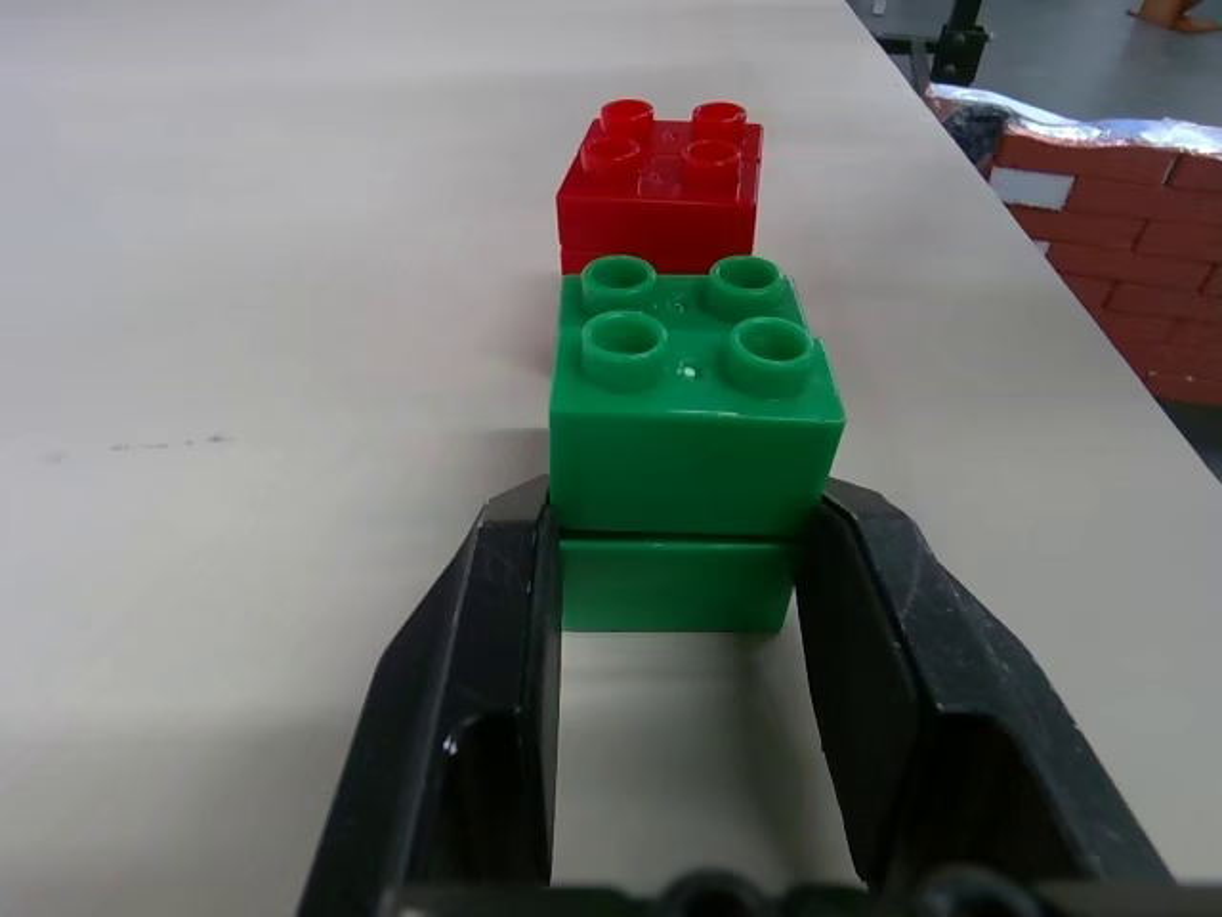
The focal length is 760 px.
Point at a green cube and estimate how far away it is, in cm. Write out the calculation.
Location: (697, 415)
Endpoints: (552, 396), (837, 396)
Size in pixels = 837 - 552 = 285 px
Physical size ~ 3.2 cm
Depth = focal length * physical size / size in pixels = 760 * 3.2 / 285 = 8.5 cm
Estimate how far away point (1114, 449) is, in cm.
12.4
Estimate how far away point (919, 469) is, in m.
0.11
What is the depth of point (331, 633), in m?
0.10
